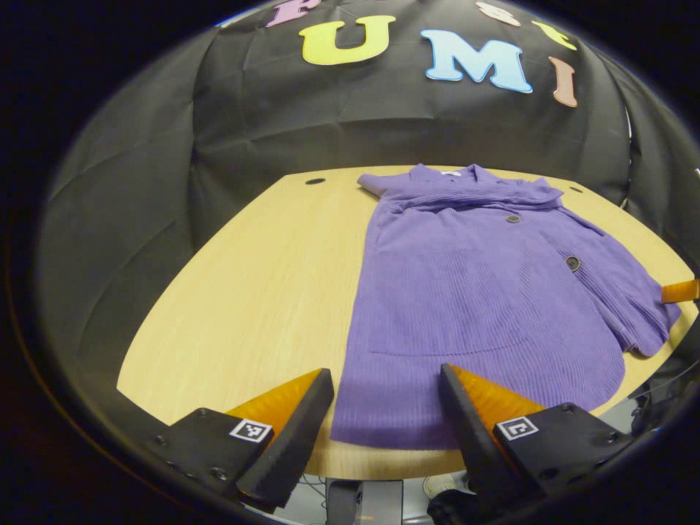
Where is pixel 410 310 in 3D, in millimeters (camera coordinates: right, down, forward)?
(55, 51, 206)

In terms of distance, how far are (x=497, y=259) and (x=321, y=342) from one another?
224 millimetres

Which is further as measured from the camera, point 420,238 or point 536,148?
point 536,148

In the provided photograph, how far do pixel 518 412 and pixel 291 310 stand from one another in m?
0.218

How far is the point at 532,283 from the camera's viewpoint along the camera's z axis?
19.7 cm

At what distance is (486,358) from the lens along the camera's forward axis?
0.477ft

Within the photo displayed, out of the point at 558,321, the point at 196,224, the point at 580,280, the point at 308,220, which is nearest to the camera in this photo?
the point at 558,321

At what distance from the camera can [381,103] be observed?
58.3 cm

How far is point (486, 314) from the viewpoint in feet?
0.596

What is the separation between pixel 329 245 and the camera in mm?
328

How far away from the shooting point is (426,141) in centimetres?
65.0

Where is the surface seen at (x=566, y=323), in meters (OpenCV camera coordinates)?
(0.205, 0.068, 0.144)

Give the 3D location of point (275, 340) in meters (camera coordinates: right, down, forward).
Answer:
(-0.073, 0.082, 0.202)

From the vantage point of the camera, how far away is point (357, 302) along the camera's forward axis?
0.228 meters

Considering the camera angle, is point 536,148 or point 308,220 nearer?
point 308,220

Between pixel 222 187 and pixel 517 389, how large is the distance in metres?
1.116

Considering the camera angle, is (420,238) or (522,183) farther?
(522,183)

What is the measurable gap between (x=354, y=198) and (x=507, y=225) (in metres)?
0.308

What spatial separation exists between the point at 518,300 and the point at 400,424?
0.567ft

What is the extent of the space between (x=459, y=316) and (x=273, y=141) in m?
0.853

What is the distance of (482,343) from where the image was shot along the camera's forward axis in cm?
15.8

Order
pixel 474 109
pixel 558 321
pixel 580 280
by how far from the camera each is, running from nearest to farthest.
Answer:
pixel 558 321
pixel 580 280
pixel 474 109

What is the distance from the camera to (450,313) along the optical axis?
0.193 m
